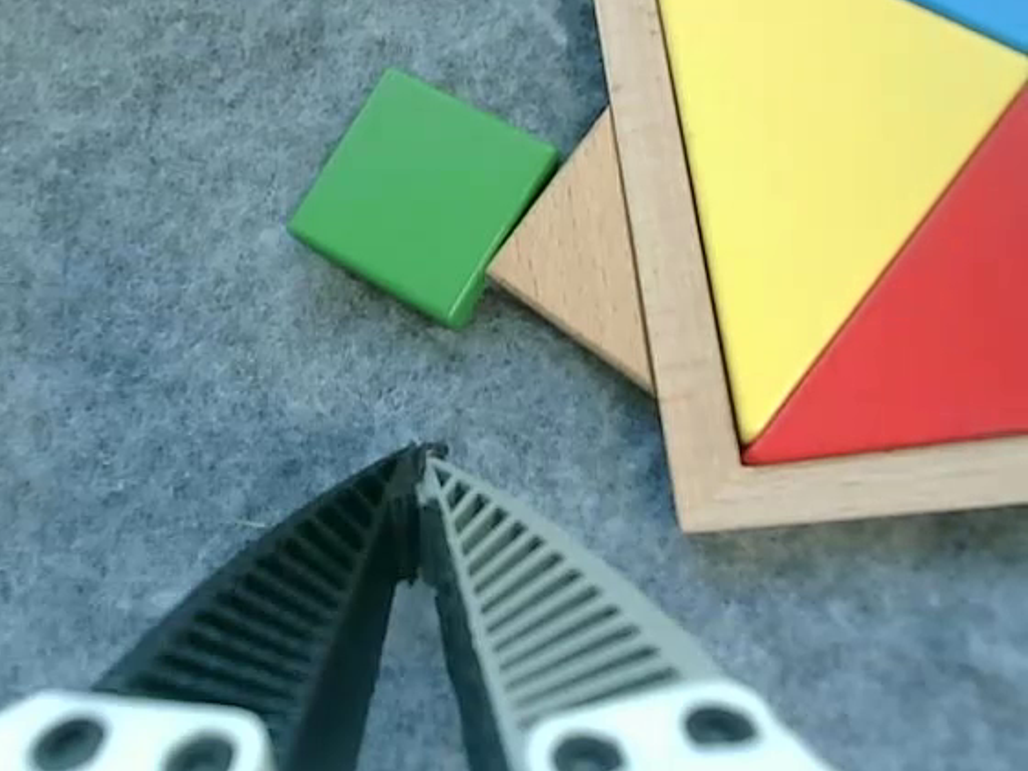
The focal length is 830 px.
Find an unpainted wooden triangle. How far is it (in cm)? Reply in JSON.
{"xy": [579, 257], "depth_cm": 13.8}
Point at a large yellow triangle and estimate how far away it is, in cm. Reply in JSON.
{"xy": [808, 127], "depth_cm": 12.9}
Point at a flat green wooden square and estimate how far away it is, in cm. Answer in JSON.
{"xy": [424, 189], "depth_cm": 14.5}
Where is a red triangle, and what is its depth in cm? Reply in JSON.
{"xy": [927, 338], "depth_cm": 11.9}
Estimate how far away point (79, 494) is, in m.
0.165
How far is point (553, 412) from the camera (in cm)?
14.4
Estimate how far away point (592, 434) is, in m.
0.142
